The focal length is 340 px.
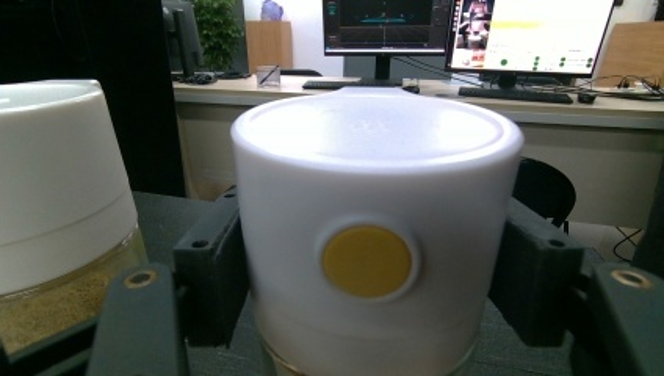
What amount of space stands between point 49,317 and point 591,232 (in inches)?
78.53

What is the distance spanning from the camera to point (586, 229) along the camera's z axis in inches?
62.77

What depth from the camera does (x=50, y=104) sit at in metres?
0.087

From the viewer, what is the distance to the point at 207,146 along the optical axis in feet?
5.573

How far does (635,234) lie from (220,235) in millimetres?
1979

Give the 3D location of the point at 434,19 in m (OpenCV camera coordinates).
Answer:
(0.473, -0.763, 1.544)

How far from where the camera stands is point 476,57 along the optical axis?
149.4cm

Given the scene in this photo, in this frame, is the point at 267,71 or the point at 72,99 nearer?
the point at 72,99

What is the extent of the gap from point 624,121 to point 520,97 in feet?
1.153

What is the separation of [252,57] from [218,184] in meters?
3.068

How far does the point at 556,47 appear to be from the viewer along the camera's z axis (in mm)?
1400

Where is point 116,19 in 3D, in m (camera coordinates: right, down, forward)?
(-0.760, -0.592, 1.195)

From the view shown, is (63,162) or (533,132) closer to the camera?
(63,162)

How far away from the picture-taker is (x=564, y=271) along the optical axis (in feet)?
0.223

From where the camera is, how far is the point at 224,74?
6.335 ft

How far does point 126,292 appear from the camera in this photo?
6.1 centimetres

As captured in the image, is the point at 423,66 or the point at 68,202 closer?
the point at 68,202

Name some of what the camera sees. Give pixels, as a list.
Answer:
- white-lidded jar [376,259]
